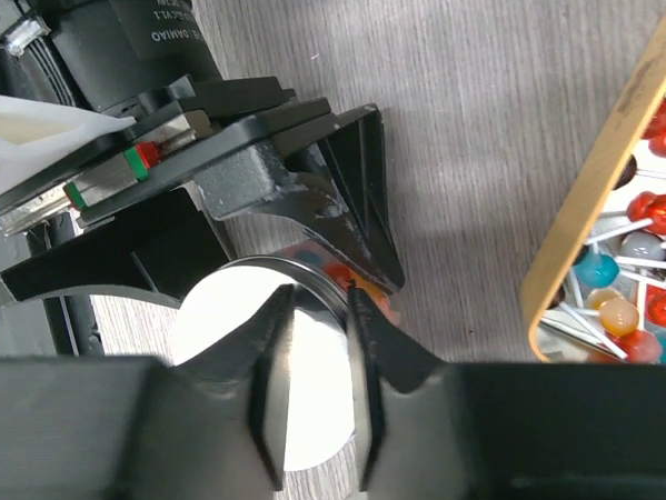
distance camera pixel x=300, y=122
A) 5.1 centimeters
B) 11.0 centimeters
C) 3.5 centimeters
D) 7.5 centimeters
B
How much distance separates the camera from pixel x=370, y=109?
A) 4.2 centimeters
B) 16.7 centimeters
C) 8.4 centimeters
B
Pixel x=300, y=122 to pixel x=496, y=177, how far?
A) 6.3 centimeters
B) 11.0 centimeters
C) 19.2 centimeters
B
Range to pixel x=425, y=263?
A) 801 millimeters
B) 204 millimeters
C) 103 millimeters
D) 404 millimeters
B
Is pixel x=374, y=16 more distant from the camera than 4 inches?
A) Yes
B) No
A
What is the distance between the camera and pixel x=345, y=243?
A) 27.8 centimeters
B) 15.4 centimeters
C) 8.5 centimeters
B
